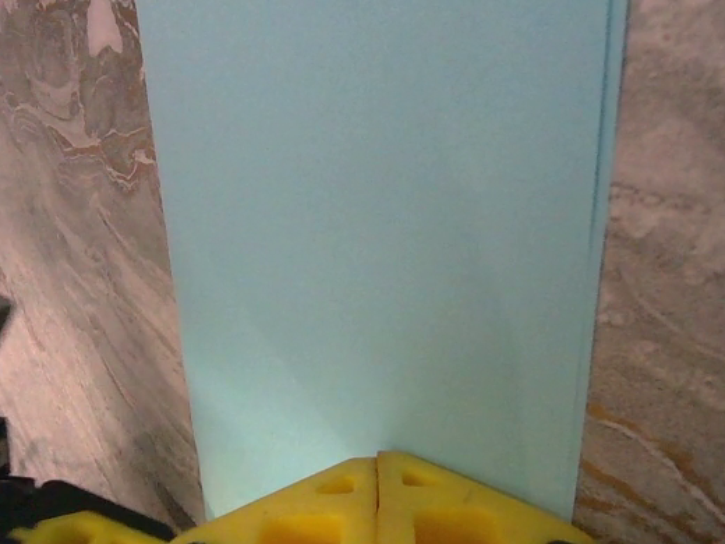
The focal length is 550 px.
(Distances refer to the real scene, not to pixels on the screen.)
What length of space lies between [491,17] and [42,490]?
0.515 ft

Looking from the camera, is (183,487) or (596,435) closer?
(596,435)

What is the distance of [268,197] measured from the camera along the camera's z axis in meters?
0.103

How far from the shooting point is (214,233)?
0.395 feet

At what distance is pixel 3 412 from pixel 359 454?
35.1 cm

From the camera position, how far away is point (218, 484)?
0.472 feet

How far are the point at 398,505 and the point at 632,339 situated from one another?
0.036 metres

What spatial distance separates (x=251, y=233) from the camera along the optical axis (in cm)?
11.0

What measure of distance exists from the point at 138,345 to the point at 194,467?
0.134 feet

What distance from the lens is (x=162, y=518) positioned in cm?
18.1

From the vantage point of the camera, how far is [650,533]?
0.063 m

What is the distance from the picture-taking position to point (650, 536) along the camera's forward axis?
63 mm

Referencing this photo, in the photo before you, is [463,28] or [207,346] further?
[207,346]

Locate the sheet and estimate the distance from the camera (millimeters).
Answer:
(386, 193), 82 millimeters

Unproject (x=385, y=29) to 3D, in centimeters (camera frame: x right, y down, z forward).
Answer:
(0.3, -3.4, 7.7)

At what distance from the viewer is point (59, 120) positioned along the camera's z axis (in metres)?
0.177

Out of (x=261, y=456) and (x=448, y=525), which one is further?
(x=261, y=456)

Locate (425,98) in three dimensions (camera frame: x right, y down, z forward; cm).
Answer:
(0.9, -2.4, 7.4)
